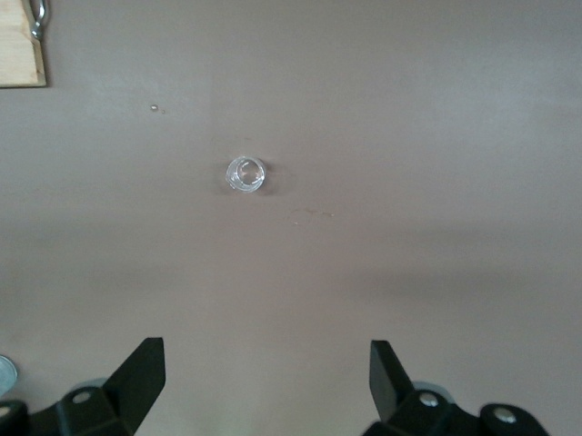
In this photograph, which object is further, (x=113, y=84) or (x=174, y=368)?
(x=174, y=368)

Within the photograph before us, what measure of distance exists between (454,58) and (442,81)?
0.033 metres

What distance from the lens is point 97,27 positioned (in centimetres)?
48.7

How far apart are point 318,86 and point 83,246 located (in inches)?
17.37

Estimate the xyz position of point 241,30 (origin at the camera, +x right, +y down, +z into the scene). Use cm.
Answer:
(-7.2, -26.3, 48.5)

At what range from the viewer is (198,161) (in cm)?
52.5

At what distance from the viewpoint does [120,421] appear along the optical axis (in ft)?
0.287

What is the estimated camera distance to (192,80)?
500mm

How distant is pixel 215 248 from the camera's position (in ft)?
1.816

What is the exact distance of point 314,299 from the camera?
1.867ft

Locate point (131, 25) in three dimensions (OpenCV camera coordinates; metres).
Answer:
(-0.226, -0.270, 0.486)

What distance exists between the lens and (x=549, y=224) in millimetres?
538

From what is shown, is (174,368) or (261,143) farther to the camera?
(174,368)

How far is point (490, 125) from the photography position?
50.7cm

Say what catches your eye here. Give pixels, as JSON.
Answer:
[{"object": "small clear glass", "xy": [246, 173]}]

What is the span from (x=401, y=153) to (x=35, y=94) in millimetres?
542

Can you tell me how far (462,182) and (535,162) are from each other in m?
0.110
